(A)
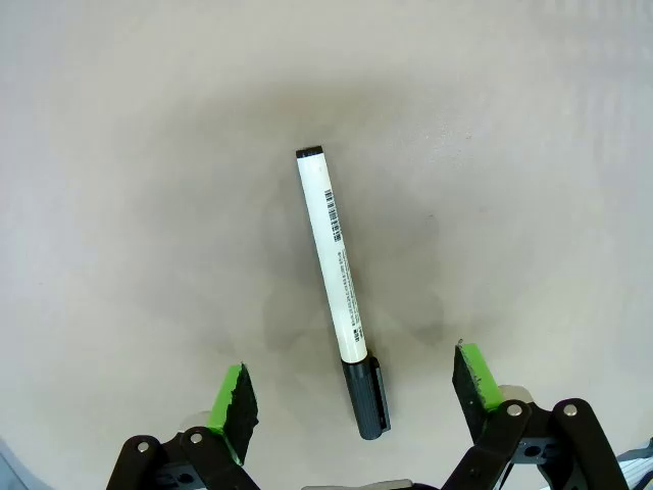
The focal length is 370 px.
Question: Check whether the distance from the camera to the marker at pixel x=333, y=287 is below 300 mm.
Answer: yes

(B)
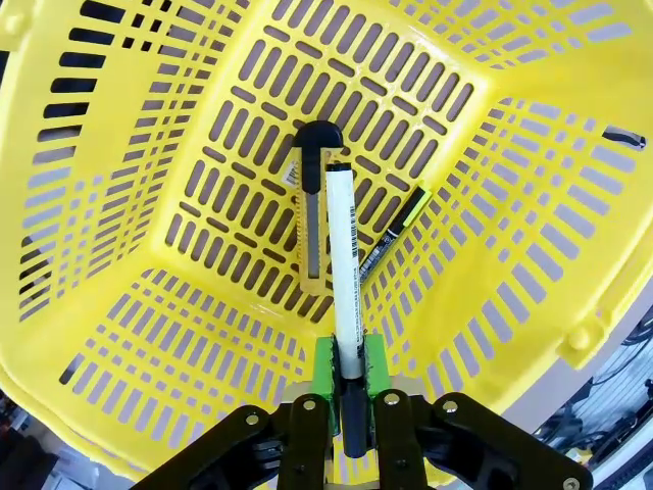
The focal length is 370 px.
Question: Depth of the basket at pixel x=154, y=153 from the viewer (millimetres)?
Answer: 237 mm

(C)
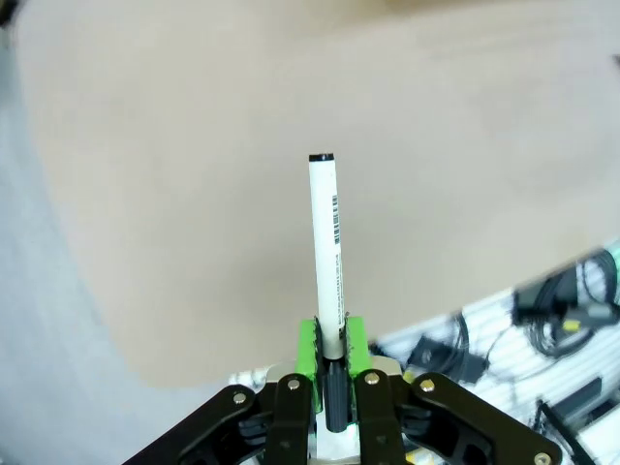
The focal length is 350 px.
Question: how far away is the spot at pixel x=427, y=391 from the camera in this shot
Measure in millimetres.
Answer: 97 mm

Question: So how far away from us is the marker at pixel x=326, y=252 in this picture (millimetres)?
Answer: 128 mm

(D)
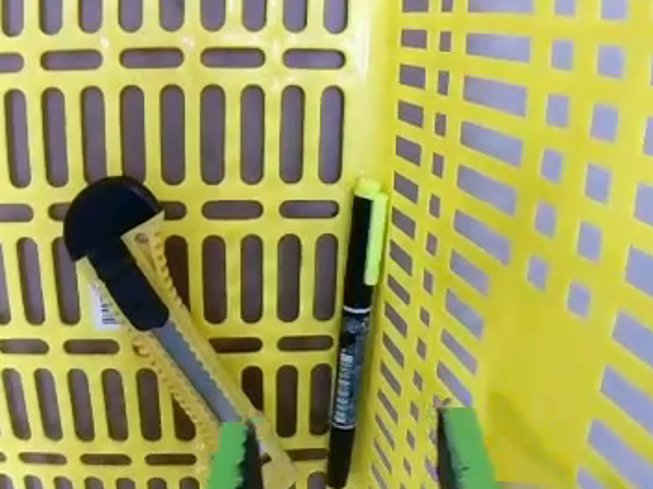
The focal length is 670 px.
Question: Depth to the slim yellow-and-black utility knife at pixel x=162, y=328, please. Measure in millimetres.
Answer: 235 mm

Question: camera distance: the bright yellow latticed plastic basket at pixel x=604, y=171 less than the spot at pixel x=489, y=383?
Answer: yes

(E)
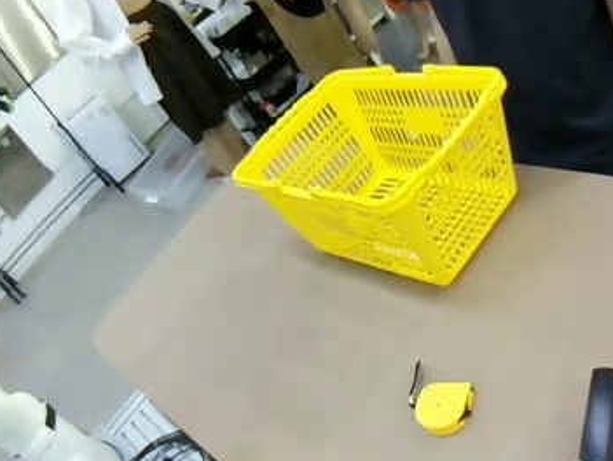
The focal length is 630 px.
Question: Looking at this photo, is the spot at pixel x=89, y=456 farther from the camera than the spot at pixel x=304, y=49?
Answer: no

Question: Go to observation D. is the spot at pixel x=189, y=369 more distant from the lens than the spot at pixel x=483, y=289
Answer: yes

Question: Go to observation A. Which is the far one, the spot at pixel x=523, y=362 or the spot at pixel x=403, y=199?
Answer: the spot at pixel x=523, y=362

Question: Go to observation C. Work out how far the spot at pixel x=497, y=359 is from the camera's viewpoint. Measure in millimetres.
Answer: 543 mm

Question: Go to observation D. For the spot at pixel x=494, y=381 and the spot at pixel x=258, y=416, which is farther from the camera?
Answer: the spot at pixel x=258, y=416

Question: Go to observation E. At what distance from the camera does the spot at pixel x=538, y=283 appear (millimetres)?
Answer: 721 mm

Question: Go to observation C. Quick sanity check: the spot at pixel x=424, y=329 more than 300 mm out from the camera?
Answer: yes

